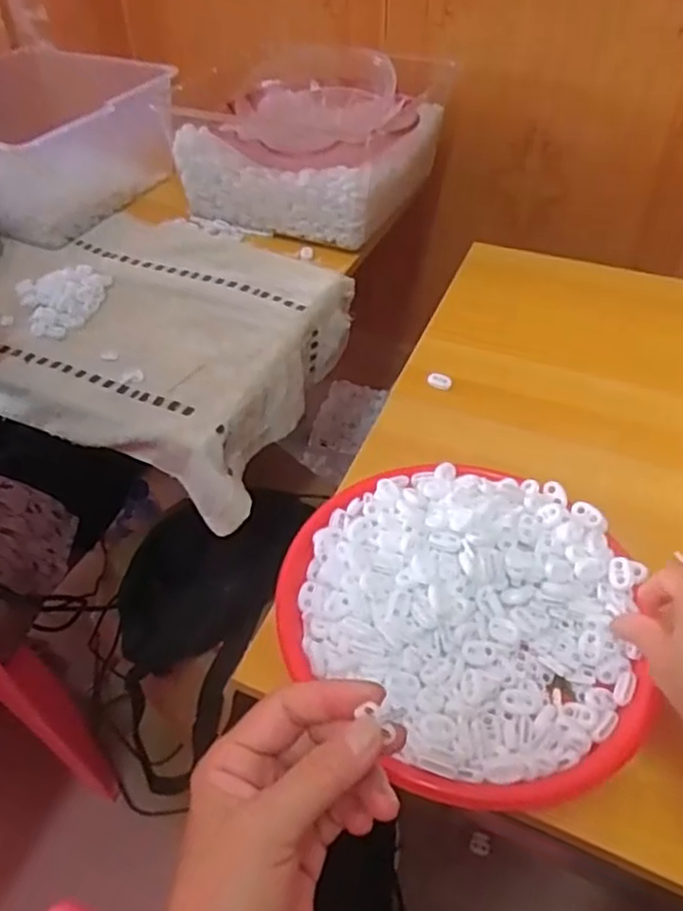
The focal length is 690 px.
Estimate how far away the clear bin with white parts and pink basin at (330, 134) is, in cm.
86.6
